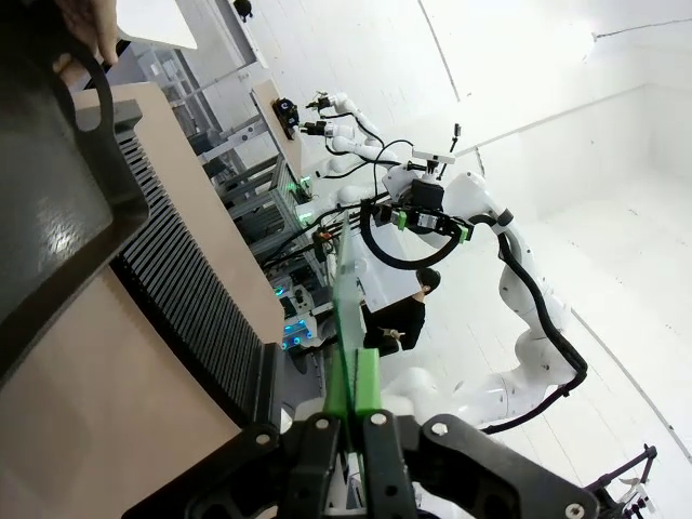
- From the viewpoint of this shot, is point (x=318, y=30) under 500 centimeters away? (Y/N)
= Y.
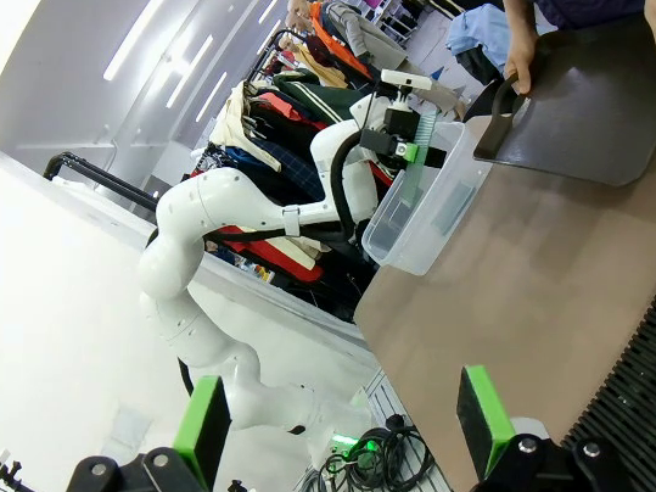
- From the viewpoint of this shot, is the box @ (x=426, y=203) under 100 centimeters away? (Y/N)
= Y.
